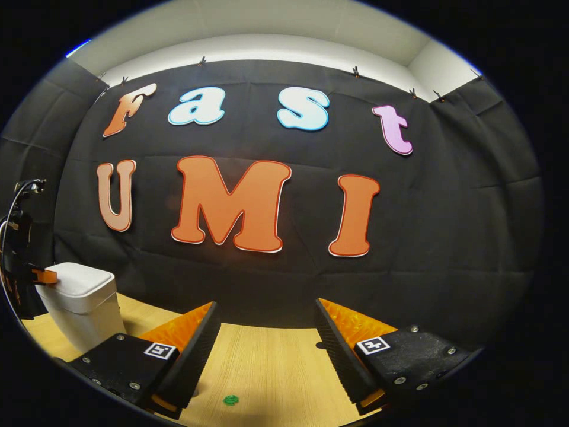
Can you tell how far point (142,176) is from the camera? 52.1 centimetres
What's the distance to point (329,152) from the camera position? 58.6 centimetres
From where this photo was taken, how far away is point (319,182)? 57.2 centimetres
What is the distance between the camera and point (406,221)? 61.1 centimetres
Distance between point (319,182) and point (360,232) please 22.3 centimetres
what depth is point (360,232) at 58.5 centimetres
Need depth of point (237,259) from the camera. 56.0 centimetres
